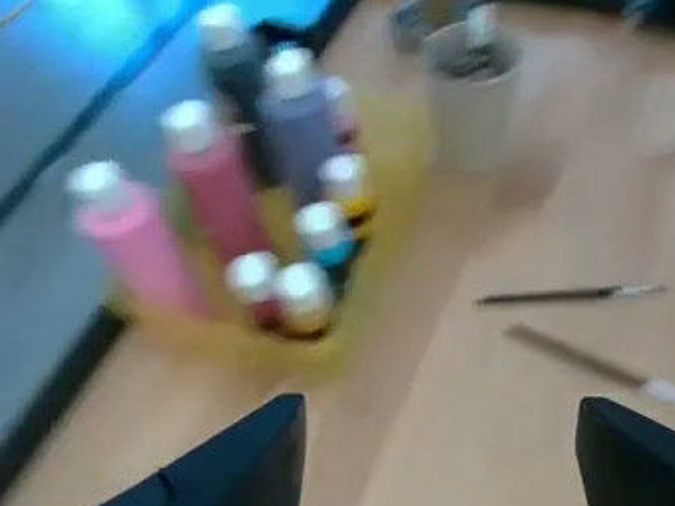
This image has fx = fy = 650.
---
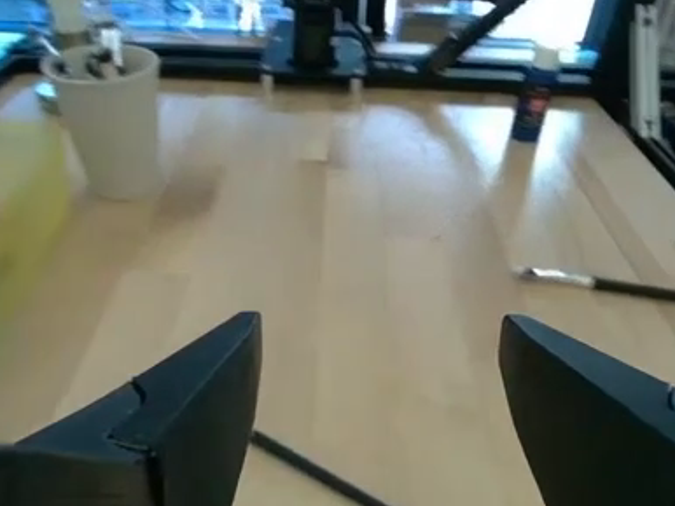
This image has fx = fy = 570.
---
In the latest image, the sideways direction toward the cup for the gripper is left.
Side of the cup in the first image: right.
